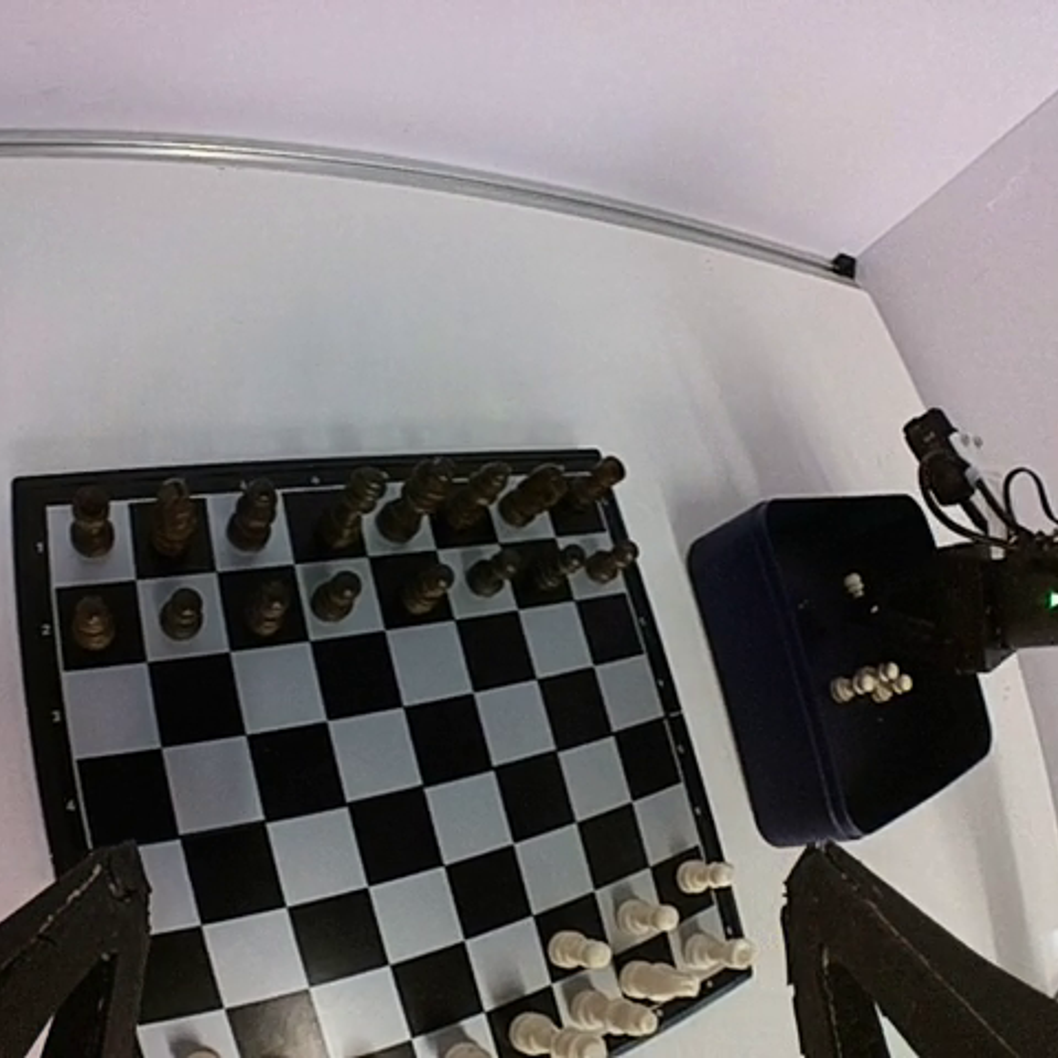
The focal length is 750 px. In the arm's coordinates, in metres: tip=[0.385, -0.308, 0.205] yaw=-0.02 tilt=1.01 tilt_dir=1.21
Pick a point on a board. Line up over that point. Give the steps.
Board: at (373, 803)
Where the gripper would land: (231, 878)
Error right in the picture ~ 0.051 m
Error up in the picture ~ 0.032 m
Picture right, in the arm's axes = (cos(yaw), sin(yaw)) = (cos(-0.02), sin(-0.02)) = (1.000, -0.020)
Picture up, in the arm's axes = (-sin(yaw), cos(yaw)) = (0.020, 1.000)
Move = error right * picture right + error up * picture up = 0.051 * (1.000, -0.020) + 0.032 * (0.020, 1.000) = (0.052, 0.031) m
Target = tip + move = (0.385, -0.308) + (0.052, 0.031) = (0.437, -0.277) m
Length of the move = sqrt(0.052**2 + 0.031**2) = 0.061 m
Lined up already (within 0.02 m)? 0.061 >= 0.02, so no
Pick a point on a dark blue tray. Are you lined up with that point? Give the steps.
Dark blue tray: at (834, 770)
Where the gripper would land: (231, 878)
Error right in the picture ~ 0.264 m
Error up in the picture ~ 0.043 m
Picture right, in the arm's axes = (cos(yaw), sin(yaw)) = (cos(-0.02), sin(-0.02)) = (1.000, -0.020)
Picture up, in the arm's axes = (-sin(yaw), cos(yaw)) = (0.020, 1.000)
Move = error right * picture right + error up * picture up = 0.264 * (1.000, -0.020) + 0.043 * (0.020, 1.000) = (0.265, 0.038) m
Target = tip + move = (0.385, -0.308) + (0.265, 0.038) = (0.650, -0.270) m
Length of the move = sqrt(0.265**2 + 0.038**2) = 0.268 m
Lined up (within 0.02 m)? 0.268 >= 0.02, so no
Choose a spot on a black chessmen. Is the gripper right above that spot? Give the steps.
Black chessmen: at (433, 474)
Where the gripper would land: (231, 878)
Error right in the picture ~ 0.049 m
Error up in the picture ~ 0.145 m
Picture right, in the arm's axes = (cos(yaw), sin(yaw)) = (cos(-0.02), sin(-0.02)) = (1.000, -0.020)
Picture up, in the arm's axes = (-sin(yaw), cos(yaw)) = (0.020, 1.000)
Move = error right * picture right + error up * picture up = 0.049 * (1.000, -0.020) + 0.145 * (0.020, 1.000) = (0.052, 0.144) m
Target = tip + move = (0.385, -0.308) + (0.052, 0.144) = (0.437, -0.164) m
Length of the move = sqrt(0.052**2 + 0.144**2) = 0.153 m
Lined up (within 0.02 m)? 0.153 >= 0.02, so no
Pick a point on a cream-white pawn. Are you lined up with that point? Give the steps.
Cream-white pawn: at (569, 948)
Where the gripper would land: (231, 878)
Error right in the picture ~ 0.133 m
Error up in the picture ~ -0.027 m
Picture right, in the arm's axes = (cos(yaw), sin(yaw)) = (cos(-0.02), sin(-0.02)) = (1.000, -0.020)
Picture up, in the arm's axes = (-sin(yaw), cos(yaw)) = (0.020, 1.000)
Move = error right * picture right + error up * picture up = 0.133 * (1.000, -0.020) + (-0.027) * (0.020, 1.000) = (0.132, -0.030) m
Target = tip + move = (0.385, -0.308) + (0.132, -0.030) = (0.517, -0.338) m
Length of the move = sqrt(0.132**2 + (-0.030)**2) = 0.135 m
Lined up (within 0.02 m)? 0.135 >= 0.02, so no
